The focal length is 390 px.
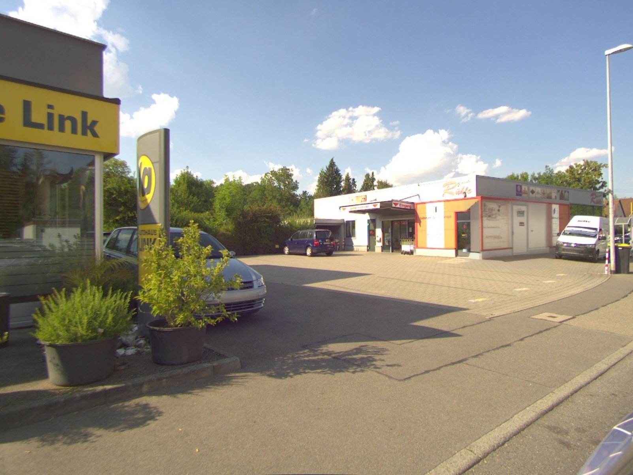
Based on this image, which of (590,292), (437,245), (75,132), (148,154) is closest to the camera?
(148,154)

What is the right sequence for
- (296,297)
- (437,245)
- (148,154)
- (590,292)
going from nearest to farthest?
(148,154), (296,297), (590,292), (437,245)

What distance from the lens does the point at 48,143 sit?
5678 mm

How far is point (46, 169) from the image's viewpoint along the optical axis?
27.0ft

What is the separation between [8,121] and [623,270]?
18461mm

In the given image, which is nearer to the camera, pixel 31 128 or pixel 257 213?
pixel 31 128

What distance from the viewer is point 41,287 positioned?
19.0ft

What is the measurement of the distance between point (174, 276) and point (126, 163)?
28920 mm

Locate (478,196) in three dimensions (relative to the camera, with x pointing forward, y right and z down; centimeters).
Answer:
(2088, 857, -206)

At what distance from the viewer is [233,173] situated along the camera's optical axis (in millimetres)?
26652

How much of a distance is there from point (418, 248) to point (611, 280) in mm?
12216

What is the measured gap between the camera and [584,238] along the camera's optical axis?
20713 mm

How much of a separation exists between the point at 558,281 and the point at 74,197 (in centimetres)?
1267

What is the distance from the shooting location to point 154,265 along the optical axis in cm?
396

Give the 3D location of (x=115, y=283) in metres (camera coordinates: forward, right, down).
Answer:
(5.69, -2.93, 0.65)

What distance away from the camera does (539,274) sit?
1339 centimetres

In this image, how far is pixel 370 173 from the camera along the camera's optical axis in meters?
60.2

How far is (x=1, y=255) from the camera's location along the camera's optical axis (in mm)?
5469

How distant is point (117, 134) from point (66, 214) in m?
1.46

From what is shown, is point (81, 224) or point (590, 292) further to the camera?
point (590, 292)

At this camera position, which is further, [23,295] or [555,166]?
[555,166]

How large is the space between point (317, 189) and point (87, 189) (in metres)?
49.8

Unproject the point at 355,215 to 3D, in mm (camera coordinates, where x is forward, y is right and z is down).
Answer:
(32019, 3185, -1737)
